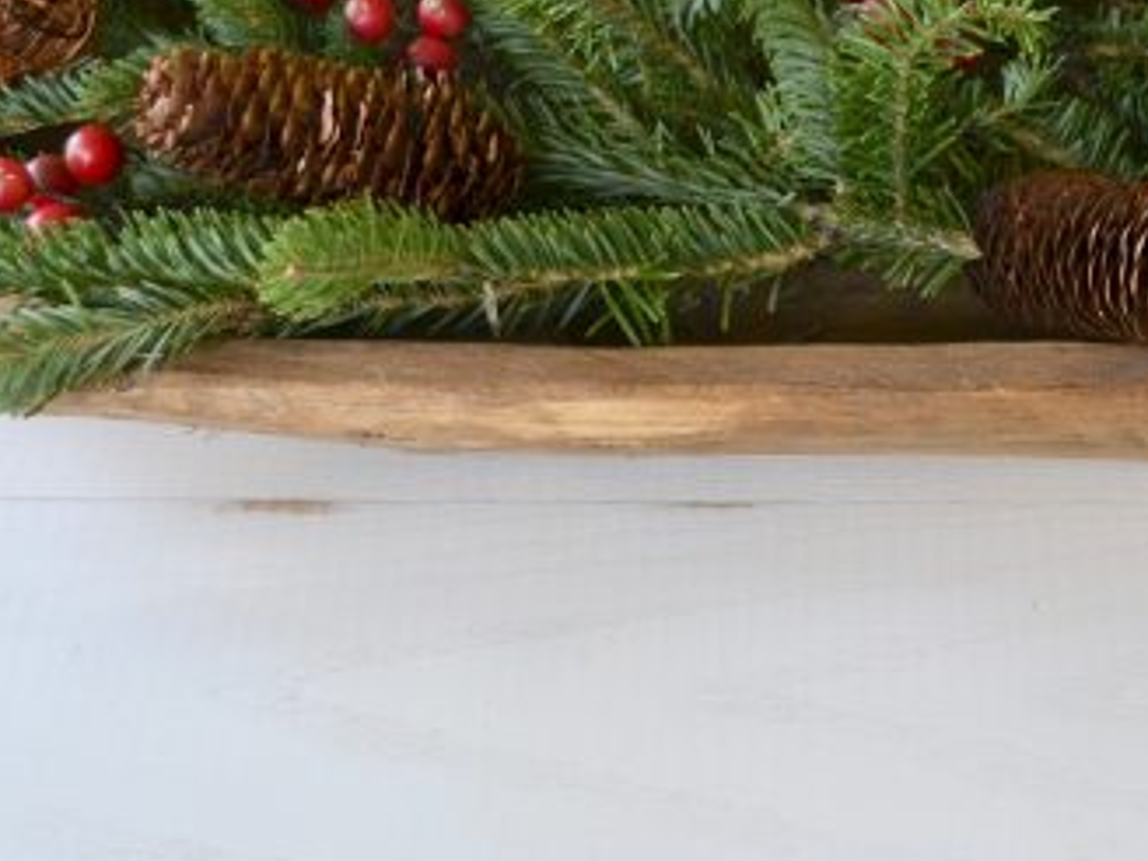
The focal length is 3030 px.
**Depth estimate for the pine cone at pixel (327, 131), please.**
78.0 cm

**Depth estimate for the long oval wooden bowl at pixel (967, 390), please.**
73.9 cm

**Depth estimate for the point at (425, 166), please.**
79.6 cm

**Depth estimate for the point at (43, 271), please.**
74.6 cm

